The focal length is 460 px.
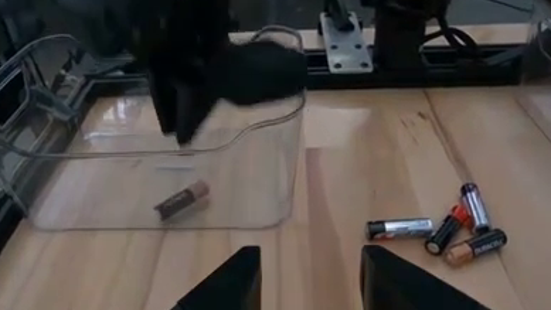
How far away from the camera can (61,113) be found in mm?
471

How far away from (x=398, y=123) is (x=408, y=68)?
0.09 metres

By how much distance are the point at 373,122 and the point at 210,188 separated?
8.49 inches

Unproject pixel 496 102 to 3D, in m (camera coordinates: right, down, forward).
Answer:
(0.242, -0.057, 0.511)

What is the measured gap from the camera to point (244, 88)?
282 mm

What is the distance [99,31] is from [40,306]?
0.19 metres

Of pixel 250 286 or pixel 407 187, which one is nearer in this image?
pixel 250 286

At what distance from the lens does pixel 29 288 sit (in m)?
0.32

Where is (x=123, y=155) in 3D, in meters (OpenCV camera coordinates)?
(-0.109, 0.000, 0.327)

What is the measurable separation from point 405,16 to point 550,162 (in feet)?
0.68

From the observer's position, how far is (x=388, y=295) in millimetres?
84

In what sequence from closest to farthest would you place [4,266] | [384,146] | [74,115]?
1. [4,266]
2. [384,146]
3. [74,115]

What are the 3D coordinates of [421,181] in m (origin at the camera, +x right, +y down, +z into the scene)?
(0.128, 0.024, 0.406)

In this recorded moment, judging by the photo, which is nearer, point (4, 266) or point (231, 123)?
point (4, 266)

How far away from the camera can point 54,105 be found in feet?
1.51

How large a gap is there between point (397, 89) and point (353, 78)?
5.2cm

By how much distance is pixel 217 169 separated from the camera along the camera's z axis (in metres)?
0.34

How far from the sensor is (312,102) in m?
0.53

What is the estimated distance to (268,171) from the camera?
34.1 cm

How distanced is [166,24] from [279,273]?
0.610ft

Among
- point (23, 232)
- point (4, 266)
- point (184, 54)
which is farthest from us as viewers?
point (23, 232)

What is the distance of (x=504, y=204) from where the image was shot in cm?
38.0

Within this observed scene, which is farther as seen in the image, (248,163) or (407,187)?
(407,187)
